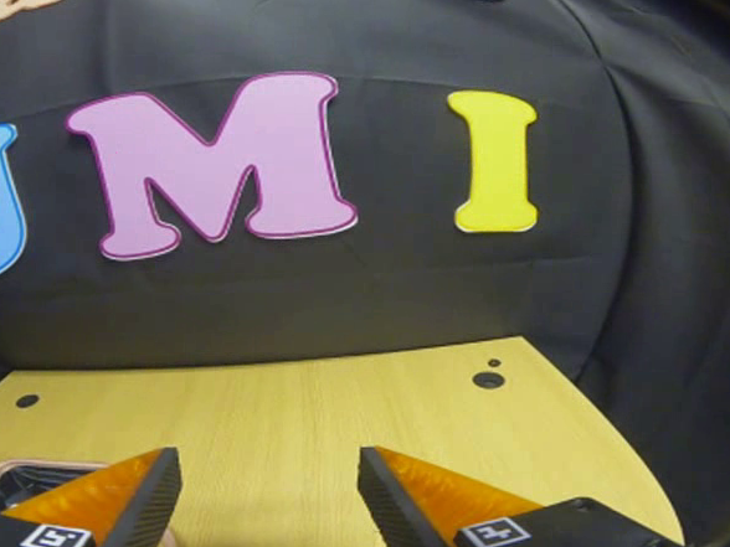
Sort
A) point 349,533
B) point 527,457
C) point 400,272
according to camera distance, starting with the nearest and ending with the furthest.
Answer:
1. point 349,533
2. point 527,457
3. point 400,272

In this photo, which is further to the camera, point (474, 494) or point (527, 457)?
point (527, 457)

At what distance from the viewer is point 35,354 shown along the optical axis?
0.452 meters

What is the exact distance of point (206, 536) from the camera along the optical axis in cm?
25.3

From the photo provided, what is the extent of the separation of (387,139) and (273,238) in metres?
0.216

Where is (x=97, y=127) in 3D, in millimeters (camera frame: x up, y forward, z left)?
(226, 336, 298)

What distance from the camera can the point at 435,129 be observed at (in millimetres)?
463

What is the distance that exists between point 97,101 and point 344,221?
0.369m

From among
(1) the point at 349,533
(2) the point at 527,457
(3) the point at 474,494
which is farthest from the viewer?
(2) the point at 527,457

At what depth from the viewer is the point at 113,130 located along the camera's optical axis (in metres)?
0.347

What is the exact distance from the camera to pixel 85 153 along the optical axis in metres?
0.349

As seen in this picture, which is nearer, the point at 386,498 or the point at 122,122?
the point at 386,498

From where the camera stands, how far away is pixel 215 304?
508mm

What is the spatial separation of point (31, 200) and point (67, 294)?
18.2 centimetres

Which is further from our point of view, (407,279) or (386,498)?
(407,279)

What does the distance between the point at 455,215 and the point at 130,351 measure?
559 millimetres

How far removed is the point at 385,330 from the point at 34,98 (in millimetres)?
666

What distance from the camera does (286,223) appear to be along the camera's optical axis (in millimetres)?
475

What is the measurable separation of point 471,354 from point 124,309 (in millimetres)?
579

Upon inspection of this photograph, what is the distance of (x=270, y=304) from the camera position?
0.532m

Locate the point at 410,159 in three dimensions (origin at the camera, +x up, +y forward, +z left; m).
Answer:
(0.173, 0.477, -0.070)

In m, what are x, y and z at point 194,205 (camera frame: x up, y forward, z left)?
(0.103, 0.429, 0.205)

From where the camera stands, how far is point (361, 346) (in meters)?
0.611
